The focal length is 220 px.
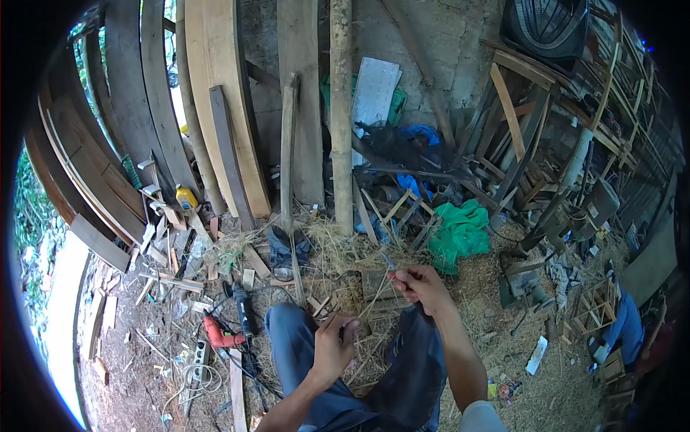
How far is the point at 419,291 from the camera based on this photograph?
1.189ft

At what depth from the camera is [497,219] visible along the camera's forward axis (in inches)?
46.26

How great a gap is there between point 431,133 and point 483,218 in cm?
72.7

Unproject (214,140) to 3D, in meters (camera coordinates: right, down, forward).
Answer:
(-0.622, -0.363, 0.799)

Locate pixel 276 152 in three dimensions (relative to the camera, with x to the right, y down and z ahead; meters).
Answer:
(-0.473, -0.427, 1.254)

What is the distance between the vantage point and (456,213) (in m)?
0.939

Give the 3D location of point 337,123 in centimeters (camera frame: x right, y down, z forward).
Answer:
(-6.3, -37.7, 79.2)

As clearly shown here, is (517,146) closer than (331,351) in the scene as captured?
No

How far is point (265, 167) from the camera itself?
1.155 m

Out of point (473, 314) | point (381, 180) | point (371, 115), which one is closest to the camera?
point (473, 314)

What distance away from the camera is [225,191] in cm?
98.2

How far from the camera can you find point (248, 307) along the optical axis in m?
0.842

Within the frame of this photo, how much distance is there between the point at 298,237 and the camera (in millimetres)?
1047

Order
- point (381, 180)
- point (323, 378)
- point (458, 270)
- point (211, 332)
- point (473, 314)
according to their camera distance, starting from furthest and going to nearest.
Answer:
point (381, 180) > point (458, 270) > point (473, 314) > point (211, 332) > point (323, 378)

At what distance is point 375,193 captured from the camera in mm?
1260

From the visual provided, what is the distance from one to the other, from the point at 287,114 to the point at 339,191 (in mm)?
399

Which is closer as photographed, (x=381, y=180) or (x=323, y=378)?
(x=323, y=378)

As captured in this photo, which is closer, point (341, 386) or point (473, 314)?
point (341, 386)

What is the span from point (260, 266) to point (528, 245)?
1.286 m

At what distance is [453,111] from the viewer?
1.285 m

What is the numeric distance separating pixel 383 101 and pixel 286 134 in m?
0.601

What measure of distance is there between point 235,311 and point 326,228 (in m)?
0.587

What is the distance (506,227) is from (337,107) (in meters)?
1.159
